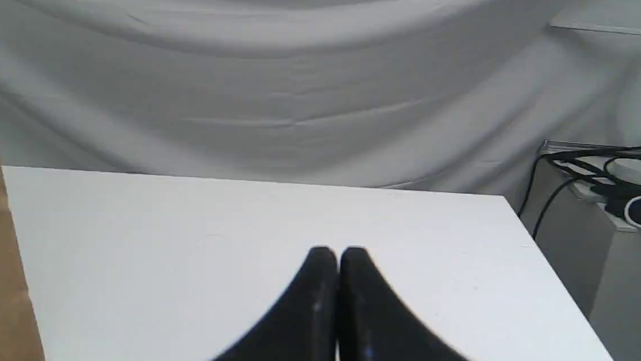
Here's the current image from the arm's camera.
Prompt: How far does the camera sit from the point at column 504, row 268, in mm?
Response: Approximately 538 mm.

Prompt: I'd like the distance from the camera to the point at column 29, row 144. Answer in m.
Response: Roughly 1.245 m.

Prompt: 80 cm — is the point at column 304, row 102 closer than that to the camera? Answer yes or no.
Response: no

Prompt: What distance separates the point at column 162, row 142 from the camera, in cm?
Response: About 123.6 cm.

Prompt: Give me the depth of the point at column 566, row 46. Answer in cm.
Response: Estimated at 115.5 cm.

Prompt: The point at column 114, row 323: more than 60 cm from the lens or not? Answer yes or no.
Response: no

